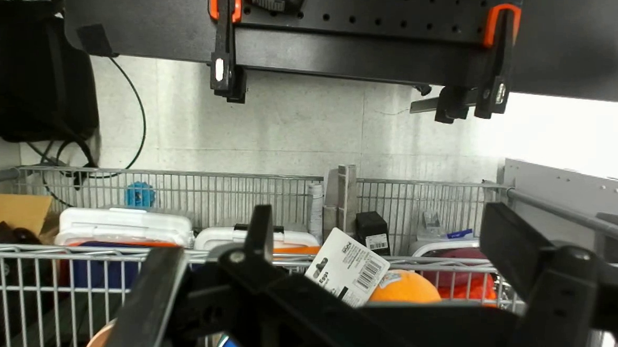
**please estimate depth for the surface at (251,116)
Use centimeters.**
Close to 114.5cm.

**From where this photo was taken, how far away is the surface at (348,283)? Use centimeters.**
Around 44.0cm.

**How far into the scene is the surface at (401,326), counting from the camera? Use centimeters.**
Looks like 8.9cm.

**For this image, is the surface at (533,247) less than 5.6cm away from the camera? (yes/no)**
no

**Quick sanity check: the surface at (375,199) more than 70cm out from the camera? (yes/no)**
yes

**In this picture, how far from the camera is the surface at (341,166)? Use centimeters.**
Close to 101.3cm.

